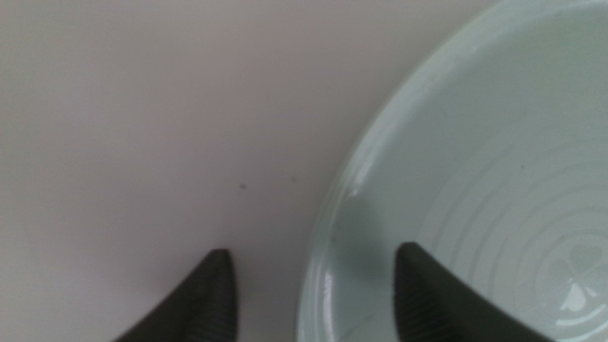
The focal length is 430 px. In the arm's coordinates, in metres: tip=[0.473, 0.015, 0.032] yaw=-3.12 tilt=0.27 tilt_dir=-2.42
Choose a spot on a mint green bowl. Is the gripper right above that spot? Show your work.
Mint green bowl: at (494, 171)
Spot straight below the gripper: (315, 278)
Error right in the image ≈ 0.056 m
Error up in the image ≈ 0.027 m
Image right, in the arm's axes = (cos(yaw), sin(yaw)) = (cos(-3.12), sin(-3.12)) = (-1.000, -0.022)
Image up, in the arm's axes = (-sin(yaw), cos(yaw)) = (0.022, -1.000)
Move = error right * image right + error up * image up = 0.056 * (-1.000, -0.022) + 0.027 * (0.022, -1.000) = (-0.055, -0.028) m
Goal = tip + move = (0.473, 0.015) + (-0.055, -0.028) = (0.418, -0.013) m
Distance to move = sqrt((-0.055)^2 + (-0.028)^2) = 0.062 m
Lined up (within 0.02 m)? 0.062 >= 0.02, so no
